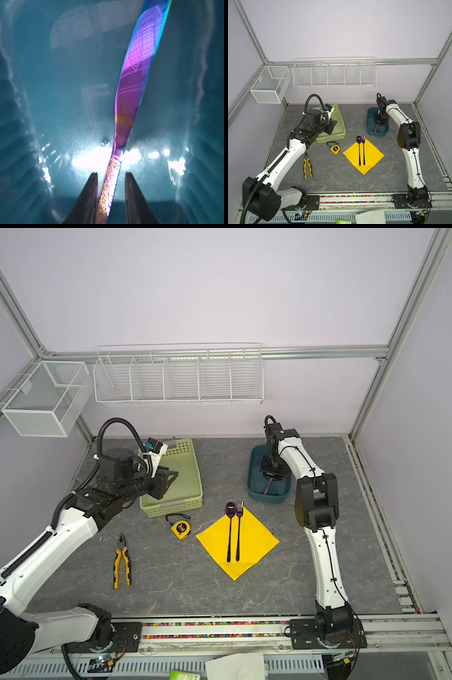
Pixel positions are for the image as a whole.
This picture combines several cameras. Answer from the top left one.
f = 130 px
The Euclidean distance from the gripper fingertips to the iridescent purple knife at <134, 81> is 2.7 inches.
